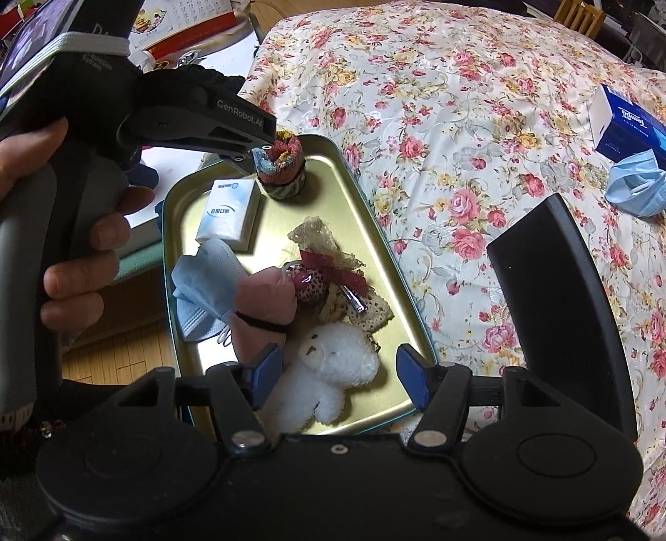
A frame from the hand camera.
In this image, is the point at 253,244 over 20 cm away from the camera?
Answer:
yes
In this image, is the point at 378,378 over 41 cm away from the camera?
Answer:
no
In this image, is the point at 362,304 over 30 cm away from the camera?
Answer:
no
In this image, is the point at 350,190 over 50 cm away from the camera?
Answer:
no
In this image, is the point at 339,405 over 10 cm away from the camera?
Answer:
yes
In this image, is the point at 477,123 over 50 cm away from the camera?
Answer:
no
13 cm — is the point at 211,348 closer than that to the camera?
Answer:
no
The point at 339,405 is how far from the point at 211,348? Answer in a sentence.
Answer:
It comes to 12.6 cm.
